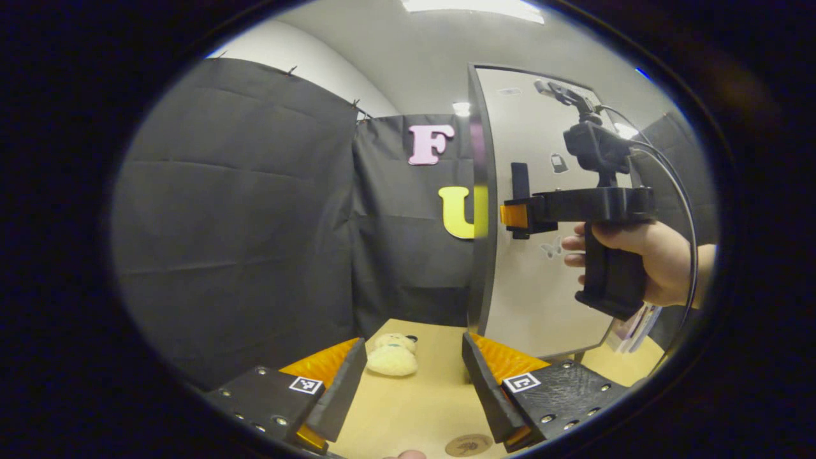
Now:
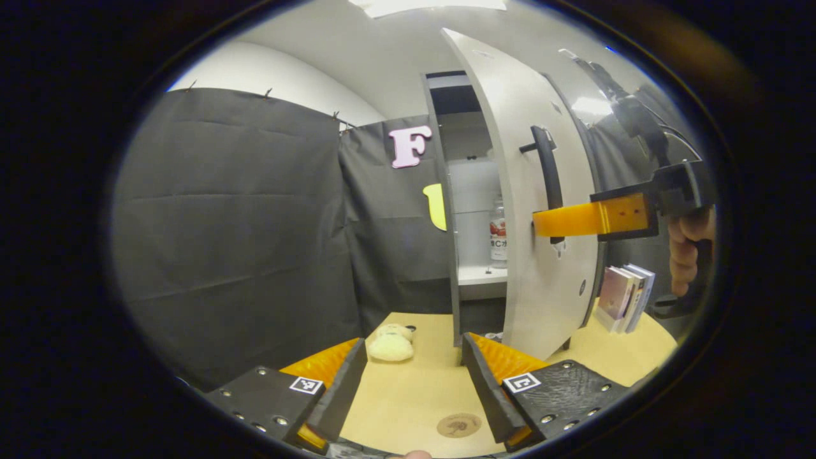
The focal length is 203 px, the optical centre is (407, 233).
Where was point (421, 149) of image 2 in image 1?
[441, 148]
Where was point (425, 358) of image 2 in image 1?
[430, 374]
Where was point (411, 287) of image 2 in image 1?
[412, 293]
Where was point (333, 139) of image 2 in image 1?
[349, 126]
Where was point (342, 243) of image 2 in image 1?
[344, 237]
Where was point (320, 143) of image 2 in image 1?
[336, 129]
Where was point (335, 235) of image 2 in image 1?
[338, 228]
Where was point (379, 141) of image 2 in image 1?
[398, 135]
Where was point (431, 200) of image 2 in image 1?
[446, 203]
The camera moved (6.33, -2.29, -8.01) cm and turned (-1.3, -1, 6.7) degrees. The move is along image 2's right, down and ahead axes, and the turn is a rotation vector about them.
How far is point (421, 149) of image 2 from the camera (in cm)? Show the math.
Match in image 1: (441, 148)
Lens distortion: too large to triangulate
Depth by eye ~ 113.9 cm
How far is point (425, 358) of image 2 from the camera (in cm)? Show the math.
Match in image 1: (430, 374)
Lens distortion: too large to triangulate
Depth by eye ~ 51.0 cm
